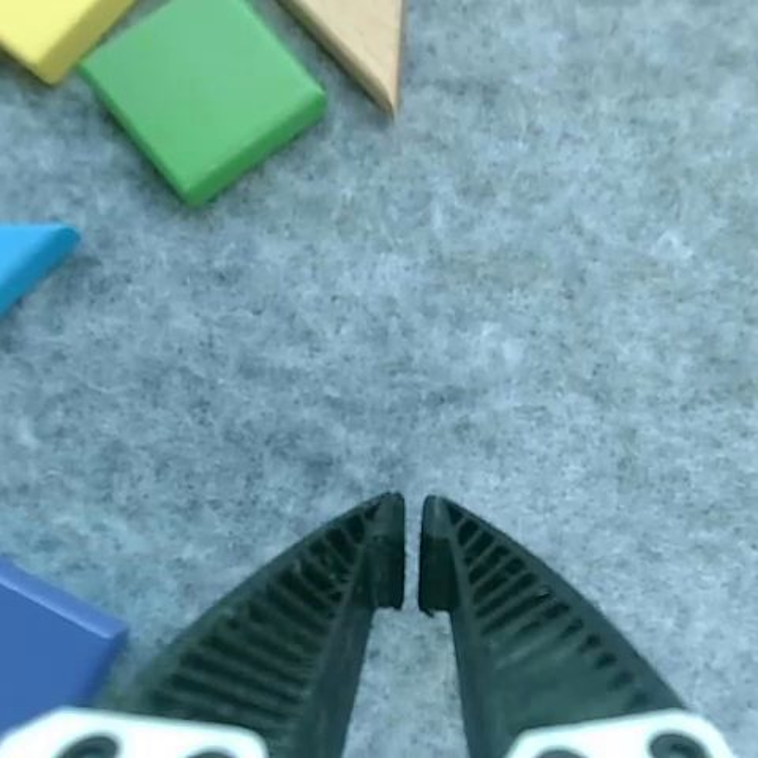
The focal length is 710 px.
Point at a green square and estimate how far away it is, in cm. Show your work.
Pixel: (199, 79)
Endpoints: (134, 140), (272, 35)
Apparent size = sqrt((272 - 134)**2 + (140 - 35)**2) = 173 px
Real size ~ 3.4 cm
Distance = focal length * real size / apparent size = 710 * 3.4 / 173 = 14.0 cm
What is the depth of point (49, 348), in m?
0.14
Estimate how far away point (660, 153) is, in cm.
15.2
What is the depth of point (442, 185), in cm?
14.8
